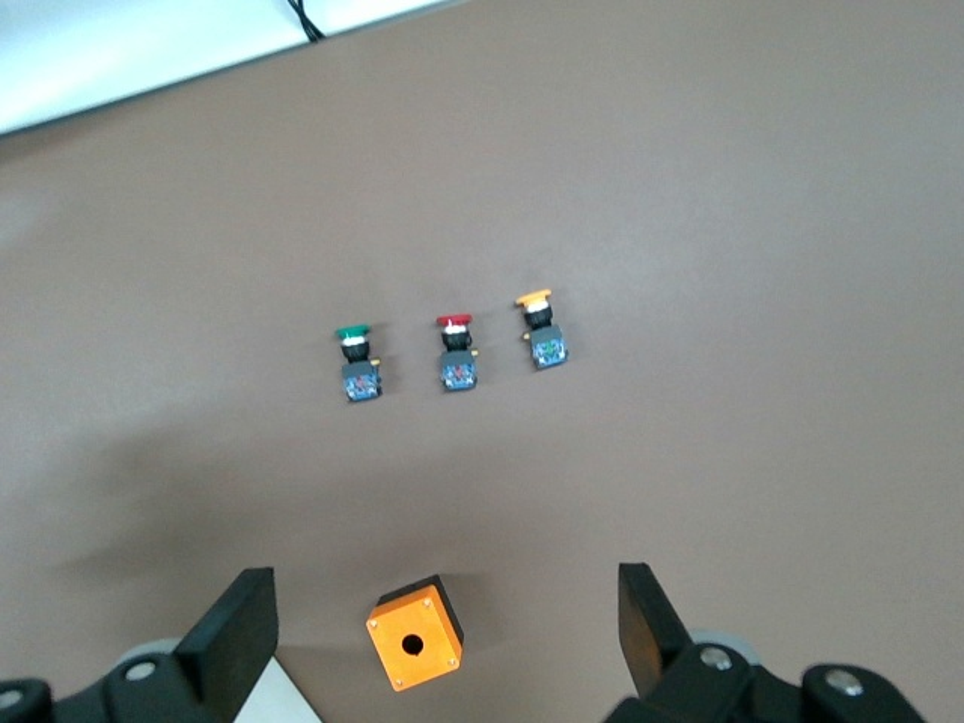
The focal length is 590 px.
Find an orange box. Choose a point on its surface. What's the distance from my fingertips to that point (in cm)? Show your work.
Where the fingertips would meet: at (447, 576), depth ~ 16.4 cm
Orange box: at (413, 624), depth ~ 57.7 cm
Forward = object depth - fingertip depth = 57.7 - 16.4 = 41.3 cm
Right of the fingertips ~ -6.1 cm
Down from the fingertips ~ 19.9 cm
Straight-line distance = sqrt(forward**2 + right**2 + down**2) = sqrt(41.3**2 + (-6.1)**2 + 19.9**2) = 46.2 cm
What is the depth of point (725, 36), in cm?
61.2
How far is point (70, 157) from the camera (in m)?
0.652
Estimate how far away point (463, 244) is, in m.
0.630
